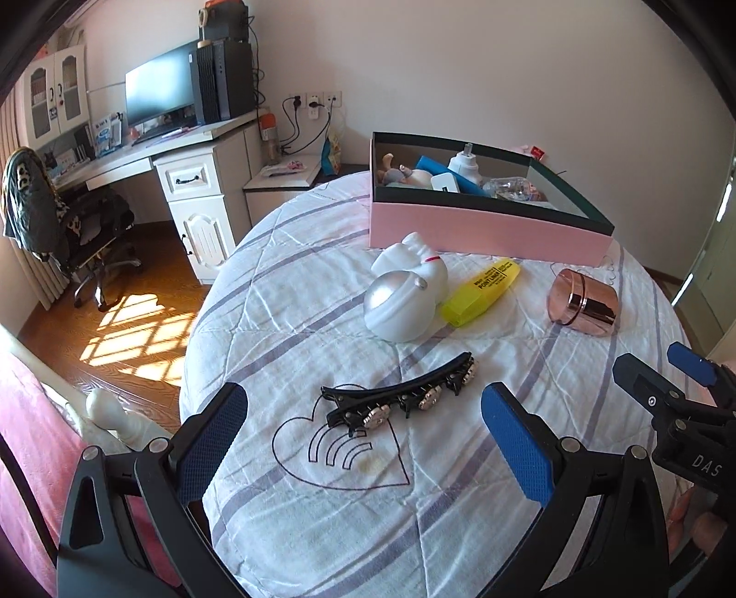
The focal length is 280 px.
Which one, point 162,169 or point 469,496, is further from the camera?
point 162,169

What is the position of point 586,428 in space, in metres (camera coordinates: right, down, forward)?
(0.145, 0.081, 0.127)

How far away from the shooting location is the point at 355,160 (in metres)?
1.310

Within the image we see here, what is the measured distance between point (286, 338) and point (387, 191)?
0.461 feet

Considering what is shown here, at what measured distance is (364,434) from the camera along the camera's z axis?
13.4 centimetres

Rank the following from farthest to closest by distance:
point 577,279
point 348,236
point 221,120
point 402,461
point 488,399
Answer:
point 221,120 > point 348,236 > point 577,279 > point 402,461 > point 488,399

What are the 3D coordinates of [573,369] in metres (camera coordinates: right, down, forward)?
(0.154, 0.049, 0.160)

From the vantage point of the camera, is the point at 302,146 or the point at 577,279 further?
the point at 302,146

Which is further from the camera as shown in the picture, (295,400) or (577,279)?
(577,279)

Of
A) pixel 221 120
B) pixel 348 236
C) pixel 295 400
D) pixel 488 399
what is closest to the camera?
pixel 488 399

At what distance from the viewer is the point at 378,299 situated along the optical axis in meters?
0.160

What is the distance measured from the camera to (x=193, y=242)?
107.0cm

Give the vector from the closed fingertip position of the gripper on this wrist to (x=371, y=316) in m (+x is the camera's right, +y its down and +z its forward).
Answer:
(0.006, -0.027, 0.033)

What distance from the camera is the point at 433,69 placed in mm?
943

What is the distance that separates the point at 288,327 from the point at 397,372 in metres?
0.077

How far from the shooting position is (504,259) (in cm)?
23.3

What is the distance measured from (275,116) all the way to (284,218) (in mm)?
1238

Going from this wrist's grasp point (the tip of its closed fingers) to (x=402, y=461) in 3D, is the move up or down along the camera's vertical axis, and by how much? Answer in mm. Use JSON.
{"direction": "down", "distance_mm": 43}

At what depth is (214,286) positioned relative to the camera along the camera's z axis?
216mm

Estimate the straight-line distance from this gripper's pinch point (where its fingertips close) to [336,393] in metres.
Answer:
0.021

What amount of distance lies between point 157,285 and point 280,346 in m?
1.527

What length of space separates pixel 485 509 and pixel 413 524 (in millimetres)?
37

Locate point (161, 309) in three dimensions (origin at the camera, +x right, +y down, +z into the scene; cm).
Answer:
(-98.4, 3.1, 113.9)

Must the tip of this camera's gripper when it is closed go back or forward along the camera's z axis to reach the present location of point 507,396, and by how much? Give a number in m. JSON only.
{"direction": "back", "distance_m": 0.038}

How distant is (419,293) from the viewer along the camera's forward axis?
155mm

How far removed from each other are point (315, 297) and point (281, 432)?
100 mm

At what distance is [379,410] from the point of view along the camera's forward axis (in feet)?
0.433
